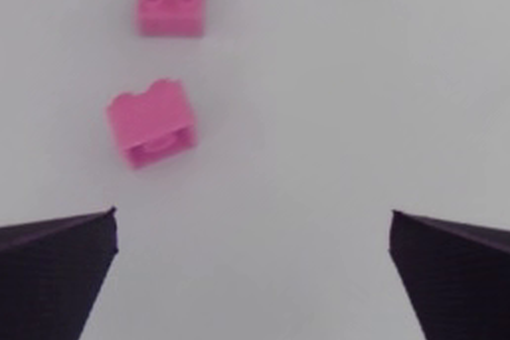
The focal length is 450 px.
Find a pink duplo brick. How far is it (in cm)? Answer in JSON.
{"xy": [151, 117], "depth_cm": 17.1}
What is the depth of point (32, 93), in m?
0.200
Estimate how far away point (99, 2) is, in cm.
22.3
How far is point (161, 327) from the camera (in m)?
0.167
